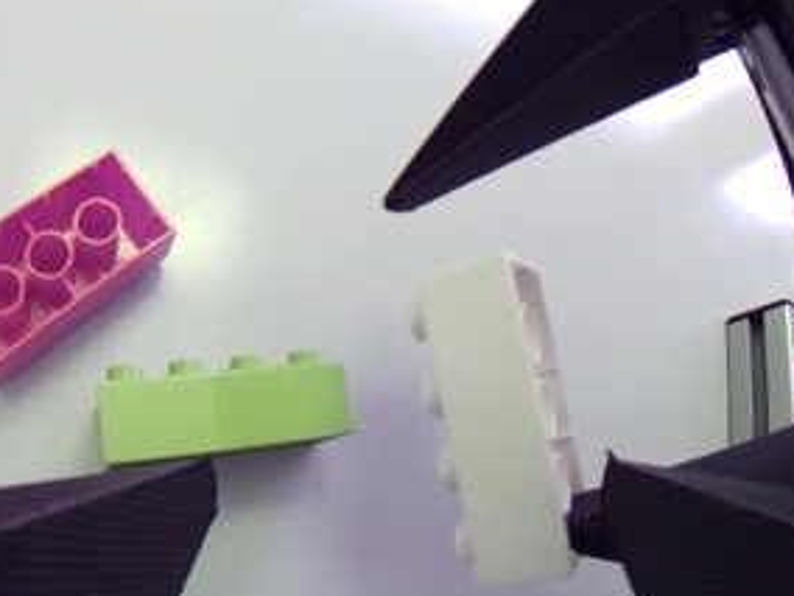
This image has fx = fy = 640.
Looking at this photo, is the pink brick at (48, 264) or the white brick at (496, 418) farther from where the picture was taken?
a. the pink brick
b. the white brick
a. the pink brick
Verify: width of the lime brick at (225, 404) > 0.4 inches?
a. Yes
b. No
a. Yes
